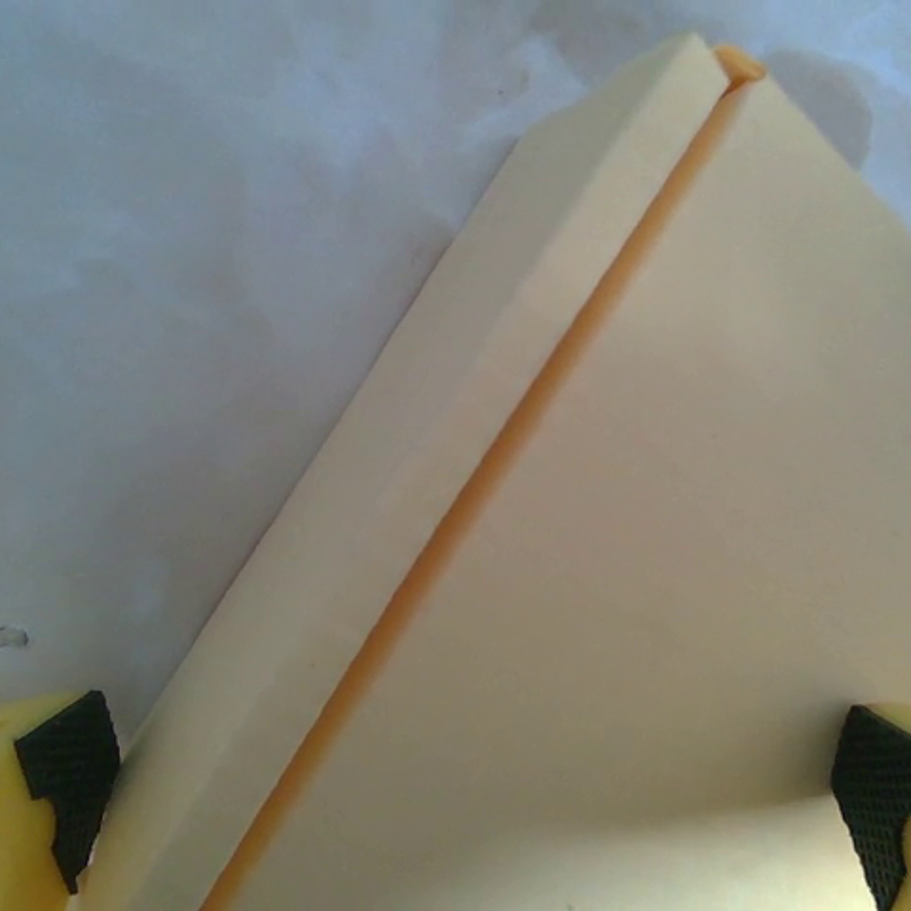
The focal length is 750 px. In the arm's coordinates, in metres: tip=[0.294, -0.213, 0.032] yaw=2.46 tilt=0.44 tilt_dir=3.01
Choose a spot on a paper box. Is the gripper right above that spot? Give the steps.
Paper box: at (672, 570)
Spot straight below the gripper: (475, 734)
Gap right in the picture ≈ 0.014 m
Gap up in the picture ≈ 0.028 m
Picture right, in the arm's axes = (cos(yaw), sin(yaw)) = (cos(2.46), sin(2.46)) = (-0.777, 0.630)
Picture up, in the arm's axes = (-sin(yaw), cos(yaw)) = (-0.630, -0.777)
Move = gap right · picture right + gap up · picture up = 0.014 · (-0.777, 0.630) + 0.028 · (-0.630, -0.777) = (-0.029, -0.013) m
Goal = tip + move = (0.294, -0.213) + (-0.029, -0.013) = (0.265, -0.226) m
Length of the move = √((-0.029)² + (-0.013)²) = 0.032 m
Lined up (within 0.02 m)? 0.032 ≥ 0.02, so no
